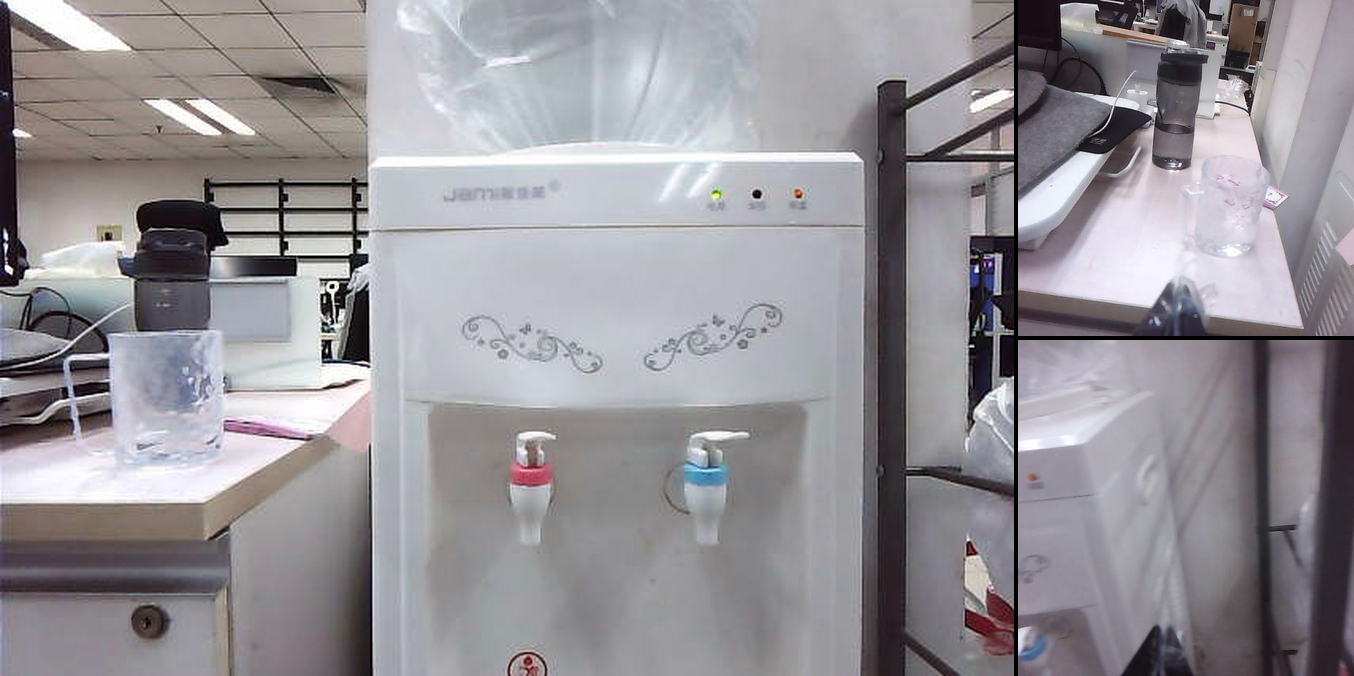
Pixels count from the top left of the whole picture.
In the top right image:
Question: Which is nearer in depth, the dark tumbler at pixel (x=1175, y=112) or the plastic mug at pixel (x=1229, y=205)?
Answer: Looking at the dark tumbler at pixel (x=1175, y=112) and the plastic mug at pixel (x=1229, y=205), what sits nearer the lens is the plastic mug.

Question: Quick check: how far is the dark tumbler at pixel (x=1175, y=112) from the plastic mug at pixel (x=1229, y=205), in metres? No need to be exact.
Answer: The dark tumbler at pixel (x=1175, y=112) and the plastic mug at pixel (x=1229, y=205) sit about 0.22 m from each other.

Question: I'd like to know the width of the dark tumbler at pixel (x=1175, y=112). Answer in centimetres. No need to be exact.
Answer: Measured across, the dark tumbler at pixel (x=1175, y=112) comes to 6 cm.

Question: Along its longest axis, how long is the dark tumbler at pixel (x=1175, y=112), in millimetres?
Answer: From one end to the other, the dark tumbler at pixel (x=1175, y=112) is roughly 191 mm.

